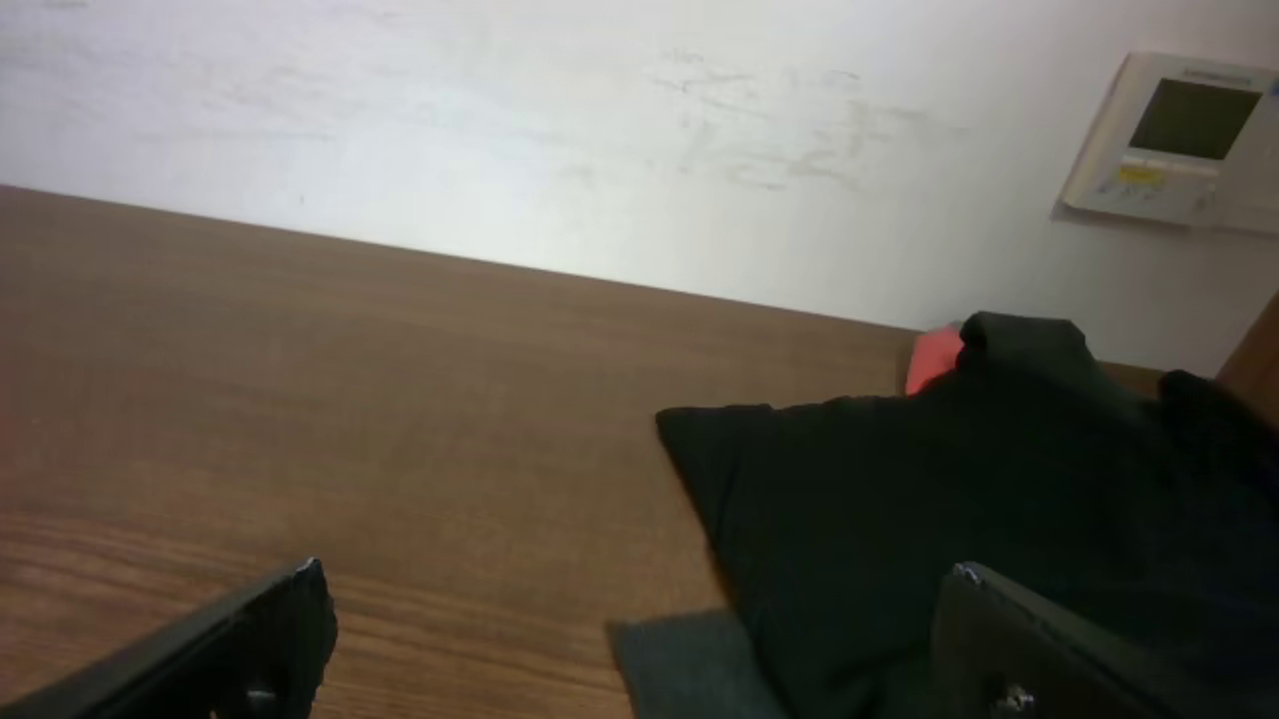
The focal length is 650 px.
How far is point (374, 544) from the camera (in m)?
0.32
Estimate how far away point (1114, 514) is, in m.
0.38
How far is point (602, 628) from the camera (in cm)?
29.1
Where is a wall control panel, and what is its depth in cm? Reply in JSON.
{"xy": [1180, 136], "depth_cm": 54.4}
